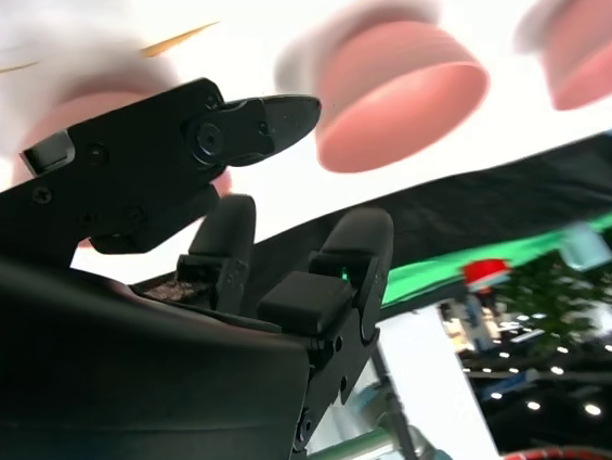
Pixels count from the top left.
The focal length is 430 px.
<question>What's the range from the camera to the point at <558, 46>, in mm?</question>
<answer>about 310 millimeters</answer>
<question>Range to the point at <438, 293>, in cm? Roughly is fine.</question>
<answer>about 130 centimeters</answer>
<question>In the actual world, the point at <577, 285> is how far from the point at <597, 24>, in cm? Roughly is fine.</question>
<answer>about 361 centimeters</answer>
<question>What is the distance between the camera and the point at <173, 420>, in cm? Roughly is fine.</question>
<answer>about 6 centimeters</answer>
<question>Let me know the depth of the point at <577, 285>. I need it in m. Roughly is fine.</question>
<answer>about 3.27 meters</answer>
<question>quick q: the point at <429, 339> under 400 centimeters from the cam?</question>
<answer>yes</answer>
